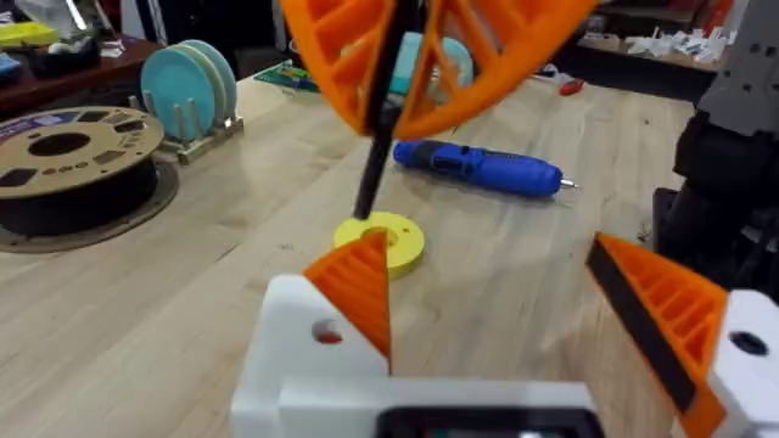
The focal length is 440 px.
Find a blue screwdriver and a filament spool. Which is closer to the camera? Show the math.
Blue screwdriver: pixel (481, 168), depth ≈ 52.4 cm
Filament spool: pixel (67, 158), depth ≈ 43.6 cm
Depths: 43.6 < 52.4
Closer to the camera: filament spool
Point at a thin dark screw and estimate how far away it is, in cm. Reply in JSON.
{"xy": [375, 158], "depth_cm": 10.5}
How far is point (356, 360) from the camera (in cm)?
12.5
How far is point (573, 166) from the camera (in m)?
0.603
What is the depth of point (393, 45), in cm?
9.2
